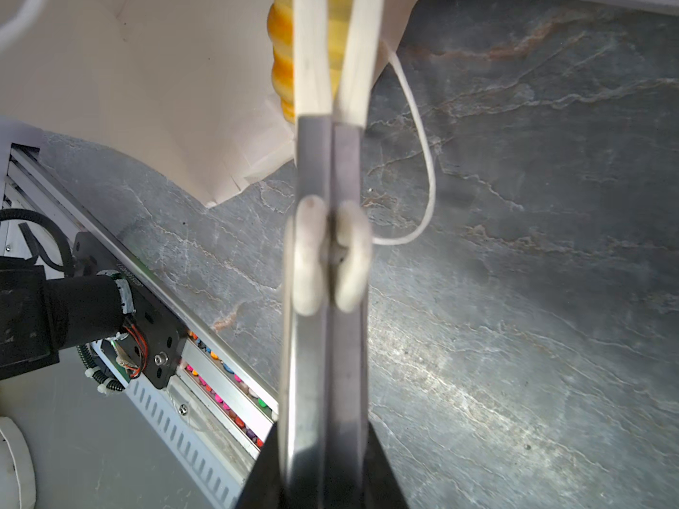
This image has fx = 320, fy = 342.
Q: Distance of point (31, 454) from the lens in mm?
A: Approx. 452 millimeters.
Q: What's the as-the-crow-flies distance from point (375, 354) to point (636, 203) in mm?
A: Approx. 155 millimeters.
Q: Depth-wise, point (636, 203) or point (375, 354): which comes first?
A: Point (636, 203).
Q: Estimate how far point (31, 454) lies from point (638, 176) in the physical scene. Report lengths in mm.
A: Approx. 738 millimeters.
Q: Of point (527, 426) and point (82, 285), is the latter farther from the camera? (Y/N)
A: Y.
Q: Could you estimate how far point (429, 281) is from the camera in mm?
A: Approx. 203 millimeters.
Q: So how far away from us is point (638, 176) in this picture in mm?
A: Approx. 161 millimeters.
Q: What's the spatial distance between point (527, 426) and point (429, 281) in mm?
A: Approx. 89 millimeters.
